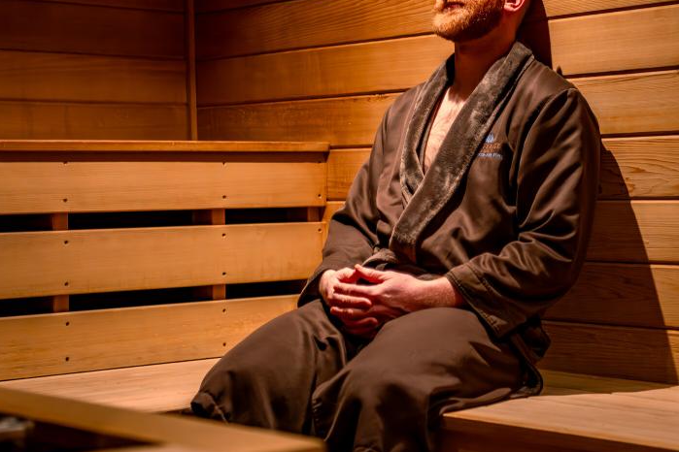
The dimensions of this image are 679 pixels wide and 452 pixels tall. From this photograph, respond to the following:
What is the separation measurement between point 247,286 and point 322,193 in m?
0.40

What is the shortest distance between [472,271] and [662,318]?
592mm

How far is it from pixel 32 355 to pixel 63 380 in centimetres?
13

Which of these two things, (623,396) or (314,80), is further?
(314,80)

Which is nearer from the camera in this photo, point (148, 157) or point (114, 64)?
point (148, 157)

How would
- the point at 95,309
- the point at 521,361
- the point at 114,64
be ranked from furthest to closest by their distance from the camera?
the point at 114,64
the point at 95,309
the point at 521,361

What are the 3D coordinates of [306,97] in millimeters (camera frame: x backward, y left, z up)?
(-3630, 113, 440)

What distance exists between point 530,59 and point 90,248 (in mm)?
1365

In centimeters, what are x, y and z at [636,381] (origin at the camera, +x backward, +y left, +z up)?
(-278, -78, -41)

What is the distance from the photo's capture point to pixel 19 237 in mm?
3022

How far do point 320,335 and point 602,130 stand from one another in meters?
0.95

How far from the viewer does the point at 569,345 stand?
115 inches

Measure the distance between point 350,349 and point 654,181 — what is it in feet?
2.97

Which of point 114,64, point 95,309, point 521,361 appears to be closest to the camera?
point 521,361

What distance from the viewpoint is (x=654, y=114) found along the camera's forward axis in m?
2.73

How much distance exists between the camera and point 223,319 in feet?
11.0

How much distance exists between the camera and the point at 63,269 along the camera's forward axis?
10.1ft

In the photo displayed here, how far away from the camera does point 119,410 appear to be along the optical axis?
119 centimetres

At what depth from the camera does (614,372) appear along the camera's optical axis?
2.83 metres

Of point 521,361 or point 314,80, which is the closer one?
point 521,361

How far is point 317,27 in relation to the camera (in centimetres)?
358

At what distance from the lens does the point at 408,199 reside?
2754 millimetres

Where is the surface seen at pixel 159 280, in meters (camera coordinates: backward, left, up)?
(-3.22, 0.54, -0.16)
